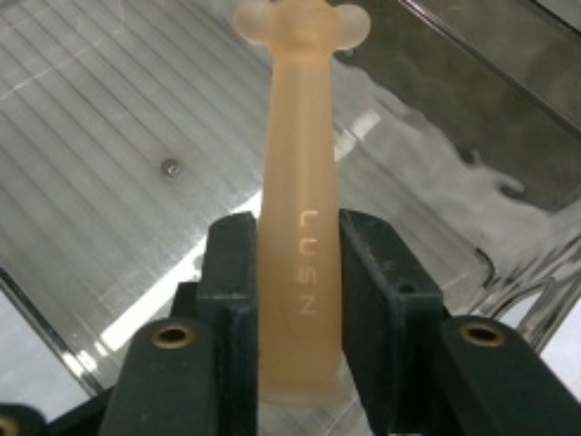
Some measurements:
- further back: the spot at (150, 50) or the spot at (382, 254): the spot at (150, 50)
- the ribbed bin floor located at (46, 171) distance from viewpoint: 202 millimetres
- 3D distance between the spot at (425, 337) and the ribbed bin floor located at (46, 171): 179 millimetres
